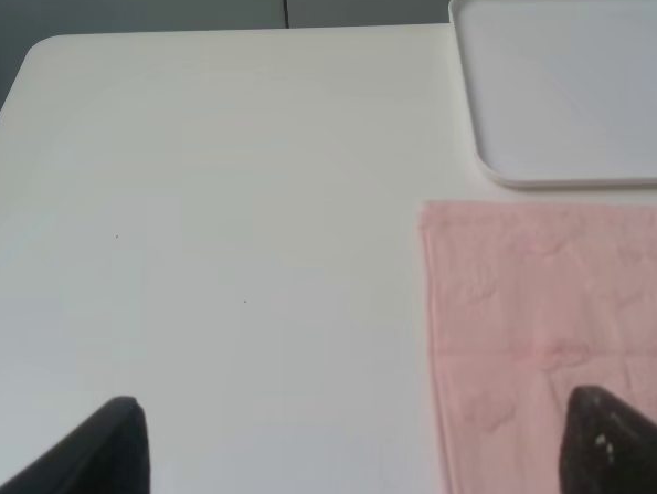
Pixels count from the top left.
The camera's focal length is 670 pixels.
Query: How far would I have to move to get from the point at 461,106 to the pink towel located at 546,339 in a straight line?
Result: 9.3 inches
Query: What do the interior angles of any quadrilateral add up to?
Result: The interior angles of any quadrilateral add up to 360 degrees.
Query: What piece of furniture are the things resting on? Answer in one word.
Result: Table
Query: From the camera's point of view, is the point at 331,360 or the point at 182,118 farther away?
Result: The point at 182,118
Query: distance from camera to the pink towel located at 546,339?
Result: 16.3 inches
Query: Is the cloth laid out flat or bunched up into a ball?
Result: Laid out flat
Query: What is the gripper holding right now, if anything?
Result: Nothing, it's empty
